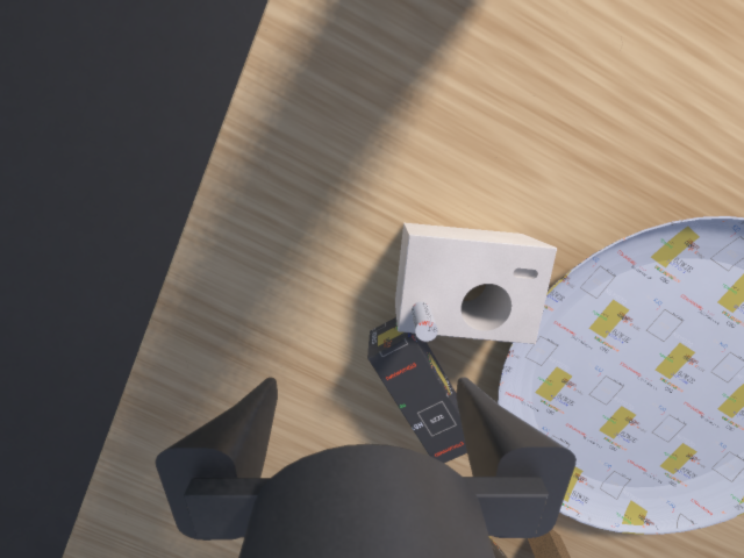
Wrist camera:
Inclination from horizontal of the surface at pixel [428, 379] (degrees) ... 1
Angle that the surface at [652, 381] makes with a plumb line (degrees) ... 90
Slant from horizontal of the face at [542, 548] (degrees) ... 90
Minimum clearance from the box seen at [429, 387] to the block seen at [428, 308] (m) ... 0.006
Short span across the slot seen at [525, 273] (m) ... 0.006
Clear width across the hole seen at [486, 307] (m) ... 0.030
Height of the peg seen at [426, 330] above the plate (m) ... 0.031
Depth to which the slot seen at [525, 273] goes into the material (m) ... 0.004
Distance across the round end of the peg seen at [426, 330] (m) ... 0.012
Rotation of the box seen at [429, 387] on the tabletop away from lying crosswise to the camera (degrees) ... 60
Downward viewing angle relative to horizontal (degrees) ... 75
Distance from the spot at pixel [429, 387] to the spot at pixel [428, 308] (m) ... 0.067
